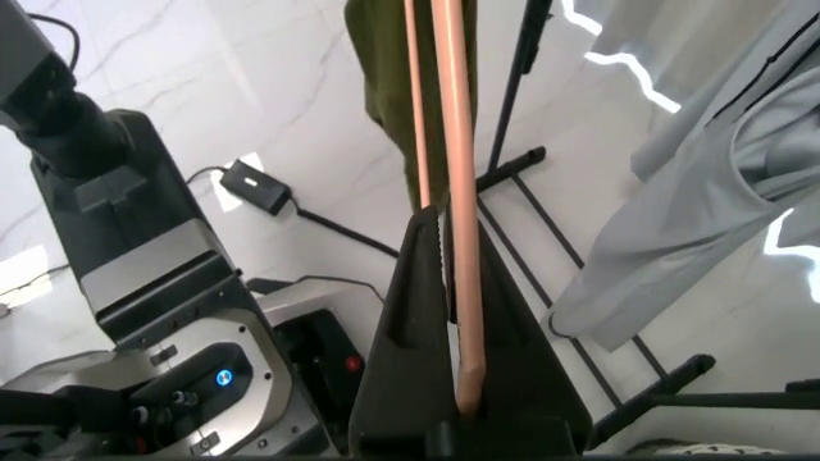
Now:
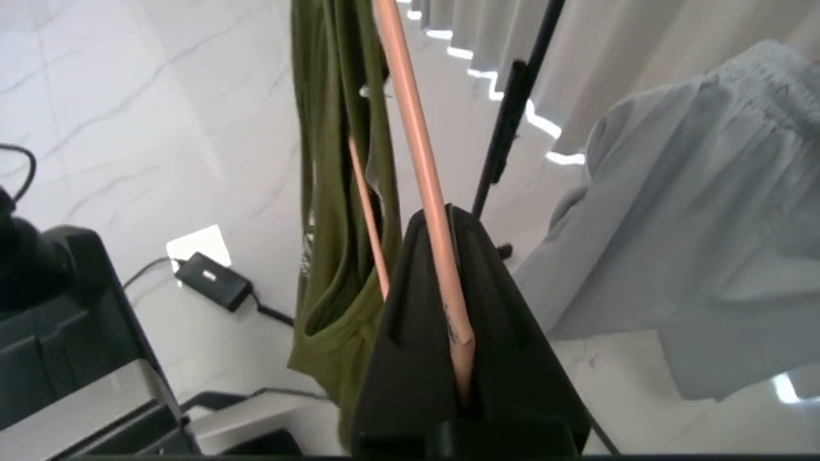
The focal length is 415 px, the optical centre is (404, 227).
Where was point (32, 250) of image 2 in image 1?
[94, 121]
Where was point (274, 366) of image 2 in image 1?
[315, 259]
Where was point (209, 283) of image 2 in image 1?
[251, 189]
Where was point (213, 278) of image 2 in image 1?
[254, 184]
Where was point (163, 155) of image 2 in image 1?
[197, 69]
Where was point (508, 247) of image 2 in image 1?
[540, 150]
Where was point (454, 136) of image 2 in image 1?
[487, 37]
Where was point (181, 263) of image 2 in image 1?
[224, 170]
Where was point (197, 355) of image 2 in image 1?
[246, 254]
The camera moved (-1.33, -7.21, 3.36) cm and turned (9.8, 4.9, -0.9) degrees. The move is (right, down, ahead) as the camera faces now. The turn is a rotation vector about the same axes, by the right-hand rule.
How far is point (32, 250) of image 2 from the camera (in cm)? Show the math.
In image 1: (94, 121)
Lens distortion: small
Without the rotation = (94, 121) rotated by (-9.8, -4.9, 0.9) degrees = (47, 184)
Parallax in y = 184 − 250 = -66 px
Pixels from centre = 184 − 227 = -43 px
Depth = (focal length × move down − pixels from centre × move ahead) / parallax = (415 × (-7.21) − (-43) × 3.36) / (-66) = (-2992.15 − (-144.48)) / (-66) = -2847.67 / (-66) = 43.1 cm
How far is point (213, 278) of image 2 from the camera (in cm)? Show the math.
In image 1: (254, 184)
Lens distortion: small
Without the rotation = (254, 184) rotated by (-9.8, -4.9, 0.9) degrees = (213, 252)
Parallax in y = 252 − 278 = -26 px
Pixels from centre = 252 − 227 = 25 px
Depth = (focal length × move down − pixels from centre × move ahead) / parallax = (415 × (-7.21) − 25 × 3.36) / (-26) = (-2992.15 − 84) / (-26) = -3076.15 / (-26) = 118.3 cm
